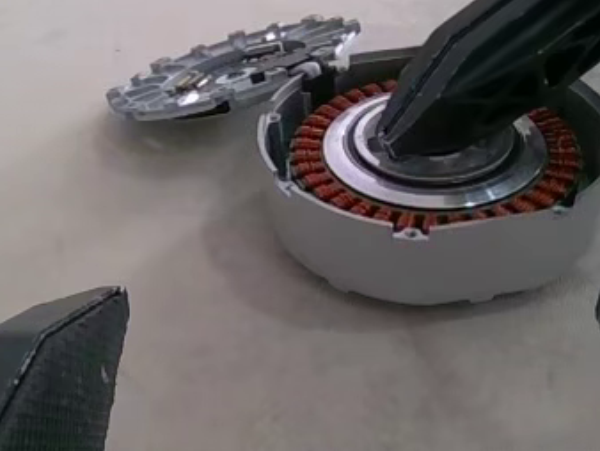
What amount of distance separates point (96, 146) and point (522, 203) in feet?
0.496

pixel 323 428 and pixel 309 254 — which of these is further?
pixel 309 254

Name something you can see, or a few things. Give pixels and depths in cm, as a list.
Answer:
- lid (233, 71): 24.4 cm

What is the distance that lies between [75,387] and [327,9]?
0.895 feet

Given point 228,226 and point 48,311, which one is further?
point 228,226

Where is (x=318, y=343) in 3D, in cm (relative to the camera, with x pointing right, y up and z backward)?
(0.5, -2.9, -17.1)

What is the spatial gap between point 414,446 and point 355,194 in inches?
2.57

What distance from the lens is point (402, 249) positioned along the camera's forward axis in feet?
0.536

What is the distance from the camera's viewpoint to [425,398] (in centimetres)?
15.6

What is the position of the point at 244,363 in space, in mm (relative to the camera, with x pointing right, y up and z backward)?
(-14, -34, -168)

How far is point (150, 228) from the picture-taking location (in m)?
0.211

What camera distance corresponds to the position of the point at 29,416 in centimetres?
6.8

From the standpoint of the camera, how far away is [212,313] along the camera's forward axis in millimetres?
182

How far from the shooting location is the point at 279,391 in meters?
0.160

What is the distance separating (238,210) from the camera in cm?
21.5

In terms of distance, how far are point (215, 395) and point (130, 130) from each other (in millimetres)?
128

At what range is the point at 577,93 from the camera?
0.191 metres

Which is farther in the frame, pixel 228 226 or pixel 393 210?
pixel 228 226
